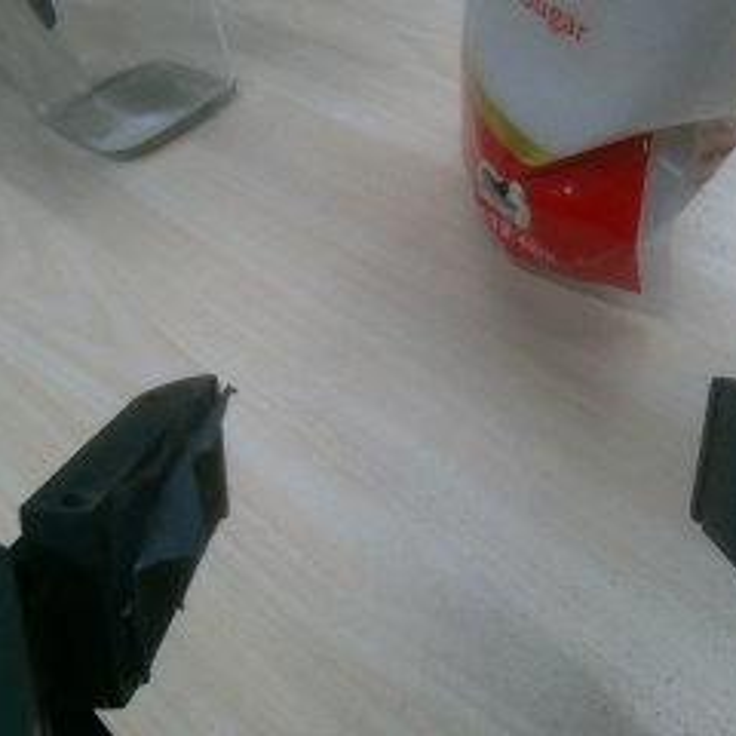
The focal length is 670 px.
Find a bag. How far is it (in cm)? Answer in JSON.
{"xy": [608, 84], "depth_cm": 13.5}
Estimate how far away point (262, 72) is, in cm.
30.6
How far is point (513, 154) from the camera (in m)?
0.163
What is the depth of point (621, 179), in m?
0.153
